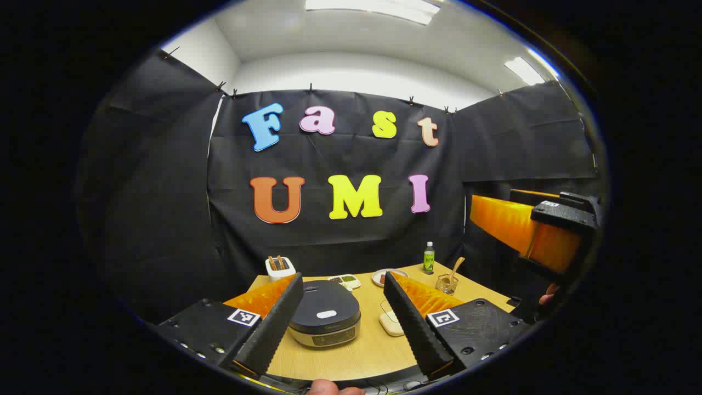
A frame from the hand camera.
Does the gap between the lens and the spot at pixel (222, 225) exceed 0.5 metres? Yes
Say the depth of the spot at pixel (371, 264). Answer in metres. 1.053
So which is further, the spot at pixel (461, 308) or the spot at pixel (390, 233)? spot at pixel (390, 233)
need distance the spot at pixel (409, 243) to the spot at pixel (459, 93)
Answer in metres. 1.807
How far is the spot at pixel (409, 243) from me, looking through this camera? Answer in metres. 1.088
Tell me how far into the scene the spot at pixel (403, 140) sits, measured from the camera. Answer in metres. 1.078
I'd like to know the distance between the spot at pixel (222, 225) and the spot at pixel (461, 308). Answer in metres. 1.107
